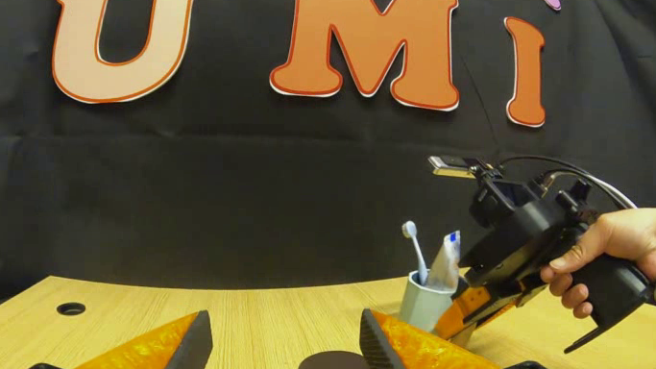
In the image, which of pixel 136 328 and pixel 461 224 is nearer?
pixel 136 328

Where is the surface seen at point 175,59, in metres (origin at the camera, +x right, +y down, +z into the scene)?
(-0.231, -0.225, 0.399)

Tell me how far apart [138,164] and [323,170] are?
1.036ft

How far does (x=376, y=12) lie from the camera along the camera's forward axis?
1.563 feet

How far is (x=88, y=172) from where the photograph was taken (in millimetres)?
414

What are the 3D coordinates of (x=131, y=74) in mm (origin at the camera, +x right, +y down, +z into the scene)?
(-304, -202, 384)

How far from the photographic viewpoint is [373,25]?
1.577ft

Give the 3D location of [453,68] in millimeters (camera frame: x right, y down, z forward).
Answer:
(266, -266, 556)

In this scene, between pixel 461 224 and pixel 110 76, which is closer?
pixel 110 76

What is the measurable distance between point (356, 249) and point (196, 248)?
31.0 cm

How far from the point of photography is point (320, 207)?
551 mm

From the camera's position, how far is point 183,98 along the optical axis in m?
0.427

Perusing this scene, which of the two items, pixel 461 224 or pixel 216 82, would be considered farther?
pixel 461 224

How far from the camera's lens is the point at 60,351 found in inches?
9.32

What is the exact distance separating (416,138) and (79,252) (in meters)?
0.709

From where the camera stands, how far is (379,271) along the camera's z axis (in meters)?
0.634

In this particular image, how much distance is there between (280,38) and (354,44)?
12.8 centimetres

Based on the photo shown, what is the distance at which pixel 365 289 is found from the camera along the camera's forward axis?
600mm

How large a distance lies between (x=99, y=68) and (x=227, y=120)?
24.9 cm

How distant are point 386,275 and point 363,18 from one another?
22.96 inches

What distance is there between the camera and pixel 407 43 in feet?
1.669
